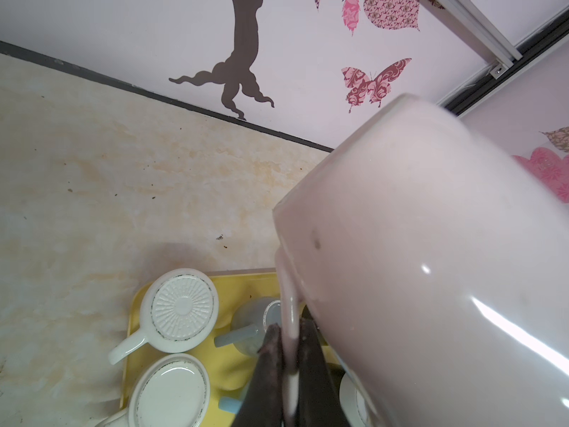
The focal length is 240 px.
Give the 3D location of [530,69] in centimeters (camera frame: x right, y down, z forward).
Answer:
(62.0, -34.0, 58.2)

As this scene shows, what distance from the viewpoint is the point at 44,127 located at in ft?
1.26

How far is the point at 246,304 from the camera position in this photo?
402 mm

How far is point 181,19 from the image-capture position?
0.44m

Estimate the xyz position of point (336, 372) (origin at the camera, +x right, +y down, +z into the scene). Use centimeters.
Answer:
(8.9, 25.3, 41.7)

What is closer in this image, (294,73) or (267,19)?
(267,19)

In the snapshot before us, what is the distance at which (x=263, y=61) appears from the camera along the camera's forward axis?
0.53 metres

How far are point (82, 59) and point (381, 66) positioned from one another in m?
0.66

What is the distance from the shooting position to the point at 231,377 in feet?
1.24

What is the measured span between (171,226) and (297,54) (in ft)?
1.44

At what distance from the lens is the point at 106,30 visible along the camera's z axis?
42.9 cm

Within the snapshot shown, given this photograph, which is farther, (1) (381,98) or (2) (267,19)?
(1) (381,98)

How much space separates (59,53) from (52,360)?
496 mm

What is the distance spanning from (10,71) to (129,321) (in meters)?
0.44

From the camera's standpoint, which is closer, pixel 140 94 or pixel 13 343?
pixel 13 343

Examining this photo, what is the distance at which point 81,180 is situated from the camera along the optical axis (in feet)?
1.25

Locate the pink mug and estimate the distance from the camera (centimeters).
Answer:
(459, 277), 5.0 centimeters

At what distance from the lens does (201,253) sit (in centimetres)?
43.1
